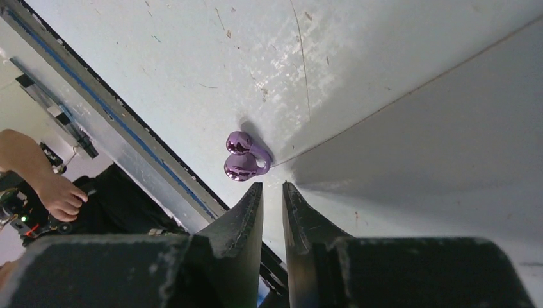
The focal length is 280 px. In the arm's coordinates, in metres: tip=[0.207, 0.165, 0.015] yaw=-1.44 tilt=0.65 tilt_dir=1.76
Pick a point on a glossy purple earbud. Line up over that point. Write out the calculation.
Glossy purple earbud: pixel (242, 168)
Where the gripper would land: (281, 176)
Gap right in the image ~ -0.018 m
Gap up in the image ~ 0.005 m
Image right, in the arm's axes = (cos(yaw), sin(yaw)) = (cos(-1.44), sin(-1.44)) = (0.130, -0.991)
Image up, in the arm's axes = (-sin(yaw), cos(yaw)) = (0.991, 0.130)
Move = gap right * image right + gap up * image up = -0.018 * (0.130, -0.991) + 0.005 * (0.991, 0.130) = (0.003, 0.018) m
Goal = tip + move = (0.207, 0.165) + (0.003, 0.018) = (0.210, 0.183) m
Length of the move = sqrt(0.003**2 + 0.018**2) = 0.018 m
Already lined up (within 0.02 m)? 0.018 < 0.02, so yes
